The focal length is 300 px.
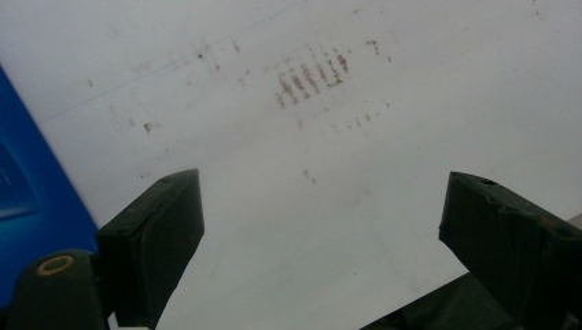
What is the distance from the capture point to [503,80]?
0.288 meters

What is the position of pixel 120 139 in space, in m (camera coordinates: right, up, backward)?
(-0.147, 0.022, -0.254)

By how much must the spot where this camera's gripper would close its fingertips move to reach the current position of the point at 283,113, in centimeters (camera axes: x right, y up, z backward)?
(-1.7, 5.4, -15.4)

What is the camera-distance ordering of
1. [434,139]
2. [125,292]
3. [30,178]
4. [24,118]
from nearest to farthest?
1. [125,292]
2. [30,178]
3. [24,118]
4. [434,139]

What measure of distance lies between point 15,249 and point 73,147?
10.1cm

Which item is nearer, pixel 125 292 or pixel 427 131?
pixel 125 292

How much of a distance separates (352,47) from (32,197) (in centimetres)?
27.6

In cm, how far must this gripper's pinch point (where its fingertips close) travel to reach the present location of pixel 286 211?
16.5

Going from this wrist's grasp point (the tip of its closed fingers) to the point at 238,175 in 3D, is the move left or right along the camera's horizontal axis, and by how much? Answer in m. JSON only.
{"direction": "left", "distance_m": 0.057}

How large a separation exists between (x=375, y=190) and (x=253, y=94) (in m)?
0.144

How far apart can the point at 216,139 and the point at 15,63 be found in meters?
0.171

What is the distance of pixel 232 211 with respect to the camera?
26.9cm

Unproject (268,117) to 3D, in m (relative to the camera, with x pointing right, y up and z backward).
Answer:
(-0.020, 0.043, -0.266)

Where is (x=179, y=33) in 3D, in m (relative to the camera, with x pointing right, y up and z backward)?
(-0.096, 0.112, -0.253)

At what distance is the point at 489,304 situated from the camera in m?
0.414

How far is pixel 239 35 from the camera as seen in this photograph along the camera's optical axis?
0.258 metres

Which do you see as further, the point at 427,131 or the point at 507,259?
the point at 427,131

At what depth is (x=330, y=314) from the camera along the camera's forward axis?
0.287 metres

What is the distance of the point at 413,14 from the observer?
274 mm

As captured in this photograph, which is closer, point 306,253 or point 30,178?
point 30,178

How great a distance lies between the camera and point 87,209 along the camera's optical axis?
25.4cm

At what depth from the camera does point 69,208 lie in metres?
0.234

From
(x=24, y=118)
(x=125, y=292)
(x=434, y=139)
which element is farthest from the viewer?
(x=434, y=139)

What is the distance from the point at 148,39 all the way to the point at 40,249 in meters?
0.177

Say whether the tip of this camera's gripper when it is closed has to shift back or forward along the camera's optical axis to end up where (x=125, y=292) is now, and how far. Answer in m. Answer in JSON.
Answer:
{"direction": "back", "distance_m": 0.048}

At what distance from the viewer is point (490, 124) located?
0.950ft
